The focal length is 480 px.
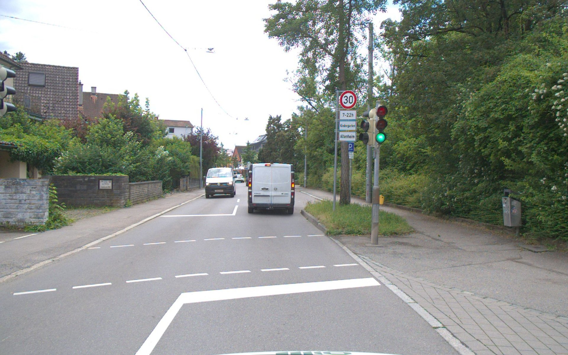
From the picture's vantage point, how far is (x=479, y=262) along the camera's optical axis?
29.6 ft

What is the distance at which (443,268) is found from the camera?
27.7ft

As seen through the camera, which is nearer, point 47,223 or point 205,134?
point 47,223

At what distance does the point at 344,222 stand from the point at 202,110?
40085mm

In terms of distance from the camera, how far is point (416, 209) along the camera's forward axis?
19.2 m

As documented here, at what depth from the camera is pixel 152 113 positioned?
29.5m

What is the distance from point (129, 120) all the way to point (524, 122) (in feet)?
71.4

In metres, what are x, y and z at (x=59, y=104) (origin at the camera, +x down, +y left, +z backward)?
(-5.46, 18.76, -39.13)

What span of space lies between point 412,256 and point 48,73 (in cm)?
3963

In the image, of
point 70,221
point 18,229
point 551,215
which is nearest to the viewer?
point 551,215

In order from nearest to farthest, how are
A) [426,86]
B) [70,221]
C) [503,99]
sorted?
[503,99], [70,221], [426,86]

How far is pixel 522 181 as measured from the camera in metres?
11.5

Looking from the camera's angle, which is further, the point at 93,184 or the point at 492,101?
the point at 93,184

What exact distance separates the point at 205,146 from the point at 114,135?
1280 inches

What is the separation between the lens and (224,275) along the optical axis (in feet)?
24.3

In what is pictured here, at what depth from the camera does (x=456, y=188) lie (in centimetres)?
1508

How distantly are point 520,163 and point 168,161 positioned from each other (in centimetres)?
3035

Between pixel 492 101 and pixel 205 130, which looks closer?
pixel 492 101

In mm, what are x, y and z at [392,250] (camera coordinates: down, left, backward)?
(1557, -2229, -10283)

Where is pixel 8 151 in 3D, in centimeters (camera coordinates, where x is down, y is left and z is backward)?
(-77, 961, -1635)

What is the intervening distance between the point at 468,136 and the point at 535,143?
114 inches

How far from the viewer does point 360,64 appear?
17.4 m

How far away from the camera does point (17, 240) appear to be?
10911 millimetres
